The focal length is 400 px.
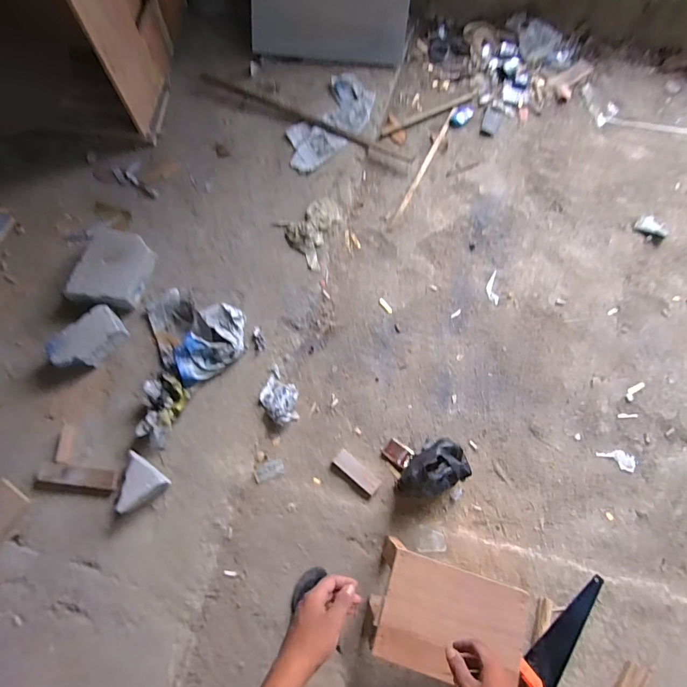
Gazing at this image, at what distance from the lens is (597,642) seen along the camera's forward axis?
3.574 feet

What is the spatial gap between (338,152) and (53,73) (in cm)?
119.0

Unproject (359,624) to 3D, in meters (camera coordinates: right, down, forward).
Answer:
(0.043, 0.753, 1.069)

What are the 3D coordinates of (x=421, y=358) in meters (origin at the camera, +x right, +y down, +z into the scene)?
(0.256, 0.048, 1.304)

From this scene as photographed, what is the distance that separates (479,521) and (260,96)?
170.7cm

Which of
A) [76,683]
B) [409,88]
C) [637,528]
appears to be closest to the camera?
[76,683]

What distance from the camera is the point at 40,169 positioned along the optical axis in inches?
63.49

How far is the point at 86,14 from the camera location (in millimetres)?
1113

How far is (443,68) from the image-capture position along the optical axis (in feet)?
5.43

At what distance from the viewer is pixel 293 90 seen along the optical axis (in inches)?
61.57

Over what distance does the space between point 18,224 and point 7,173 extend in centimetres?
39.5

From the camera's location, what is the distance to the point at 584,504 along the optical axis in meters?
1.21

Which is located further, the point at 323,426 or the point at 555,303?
the point at 555,303

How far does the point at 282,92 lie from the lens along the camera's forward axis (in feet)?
5.13

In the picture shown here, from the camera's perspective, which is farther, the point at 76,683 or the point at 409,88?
the point at 409,88

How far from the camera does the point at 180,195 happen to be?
4.678 feet

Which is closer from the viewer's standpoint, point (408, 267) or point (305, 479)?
point (305, 479)

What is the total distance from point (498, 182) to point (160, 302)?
1.28 m

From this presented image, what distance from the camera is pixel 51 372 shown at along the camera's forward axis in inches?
46.98

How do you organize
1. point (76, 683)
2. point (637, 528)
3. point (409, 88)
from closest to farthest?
point (76, 683) → point (637, 528) → point (409, 88)

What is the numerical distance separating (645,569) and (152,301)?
1.69 metres

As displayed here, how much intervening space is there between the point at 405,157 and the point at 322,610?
1.48m

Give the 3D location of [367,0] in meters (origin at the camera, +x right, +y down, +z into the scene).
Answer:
(0.095, -1.327, 1.543)
